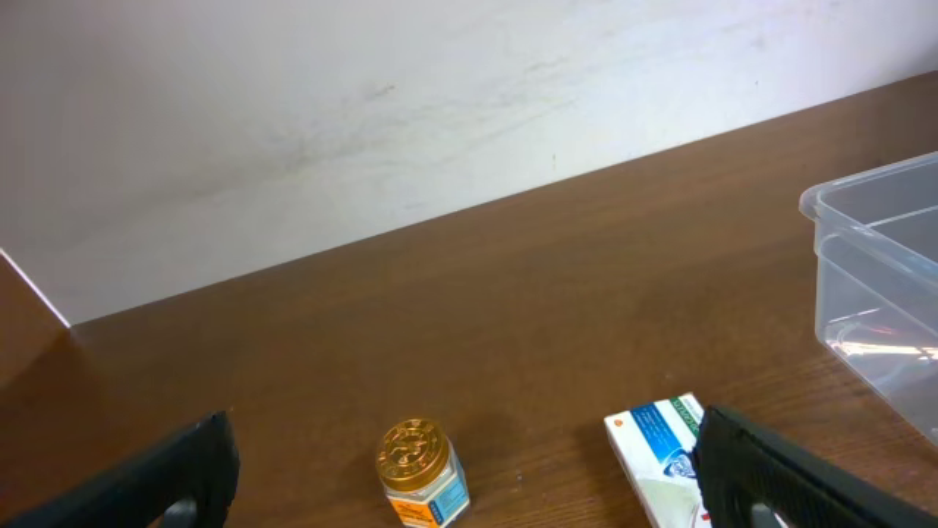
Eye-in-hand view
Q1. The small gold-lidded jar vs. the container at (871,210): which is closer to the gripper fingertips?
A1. The small gold-lidded jar.

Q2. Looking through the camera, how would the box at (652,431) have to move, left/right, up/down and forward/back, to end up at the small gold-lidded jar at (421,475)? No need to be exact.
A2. Left: 119 mm / down: 18 mm / back: 11 mm.

